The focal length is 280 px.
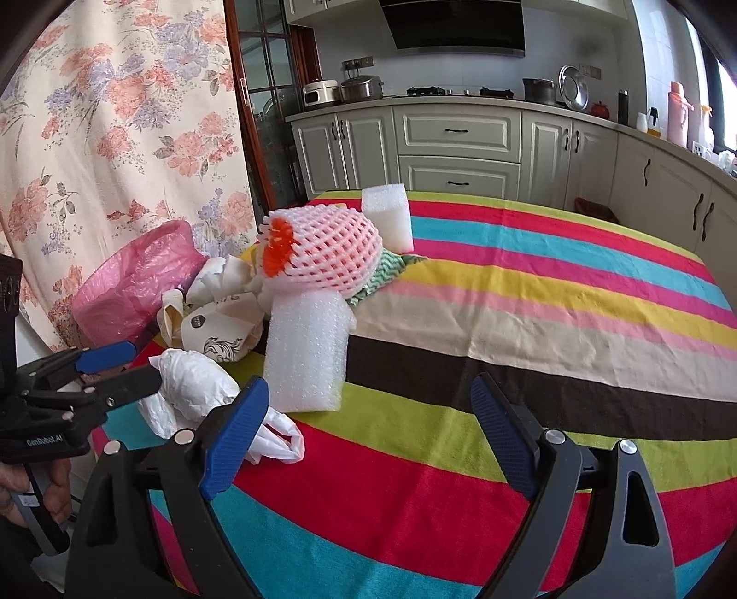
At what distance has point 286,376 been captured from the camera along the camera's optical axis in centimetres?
17.8

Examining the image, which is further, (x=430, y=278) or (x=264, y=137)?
(x=264, y=137)

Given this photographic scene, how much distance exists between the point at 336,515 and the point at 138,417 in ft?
0.721

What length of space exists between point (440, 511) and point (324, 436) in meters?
0.092

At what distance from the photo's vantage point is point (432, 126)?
1.383 m

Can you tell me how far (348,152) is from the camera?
170.0 centimetres

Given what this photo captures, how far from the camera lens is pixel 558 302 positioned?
0.235 metres

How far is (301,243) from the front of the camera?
0.600 feet

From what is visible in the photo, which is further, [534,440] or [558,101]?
[558,101]

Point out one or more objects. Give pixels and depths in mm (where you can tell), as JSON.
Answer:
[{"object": "foam block", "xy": [307, 350], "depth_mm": 183}, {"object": "plastic bag", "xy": [194, 391], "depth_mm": 158}, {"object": "floral curtain", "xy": [115, 138]}, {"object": "striped cloth", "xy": [529, 322], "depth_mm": 223}]

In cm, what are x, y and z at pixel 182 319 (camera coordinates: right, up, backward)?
(-18.3, -1.5, -23.4)

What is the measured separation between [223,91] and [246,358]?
0.706 m

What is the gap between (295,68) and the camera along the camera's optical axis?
169.1 cm

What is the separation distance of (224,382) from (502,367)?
0.665 feet

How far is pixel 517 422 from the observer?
0.249 feet

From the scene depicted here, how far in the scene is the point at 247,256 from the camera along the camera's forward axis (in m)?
0.396

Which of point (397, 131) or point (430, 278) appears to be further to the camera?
point (397, 131)

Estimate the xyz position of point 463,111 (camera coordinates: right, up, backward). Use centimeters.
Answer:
(52.0, 106.7, -124.9)
